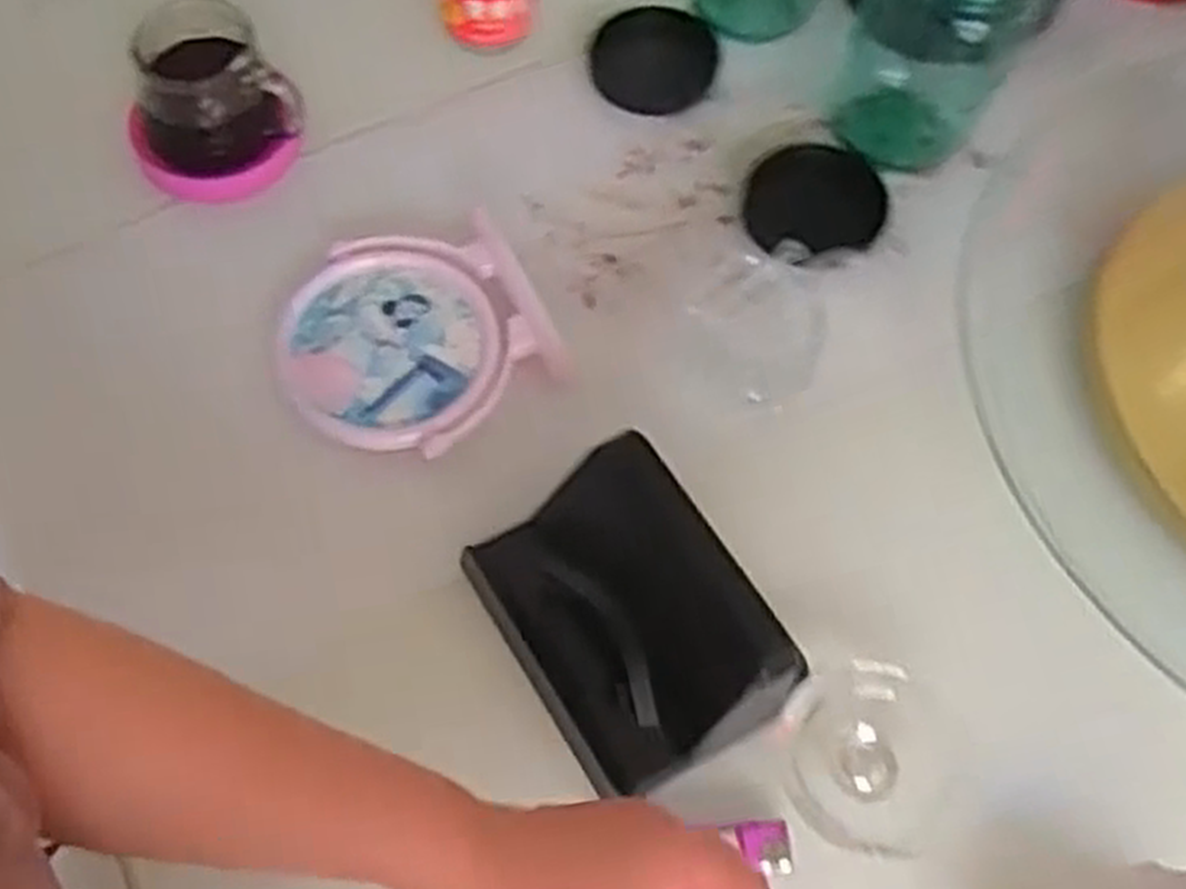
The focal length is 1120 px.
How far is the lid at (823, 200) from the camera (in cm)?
64.8
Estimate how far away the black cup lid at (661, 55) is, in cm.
69.6
